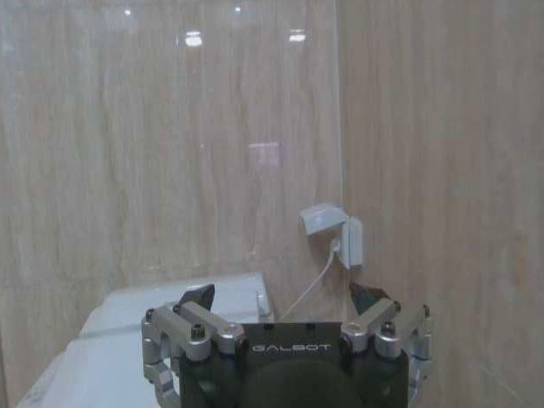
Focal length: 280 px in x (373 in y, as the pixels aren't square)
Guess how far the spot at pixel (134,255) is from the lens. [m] 0.796 m
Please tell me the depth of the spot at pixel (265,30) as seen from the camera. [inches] 31.7 in
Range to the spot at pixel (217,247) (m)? 0.817 m
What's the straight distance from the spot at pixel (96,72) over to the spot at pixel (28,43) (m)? 0.179 m
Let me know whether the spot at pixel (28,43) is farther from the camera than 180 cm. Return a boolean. False
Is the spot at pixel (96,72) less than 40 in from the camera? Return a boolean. True
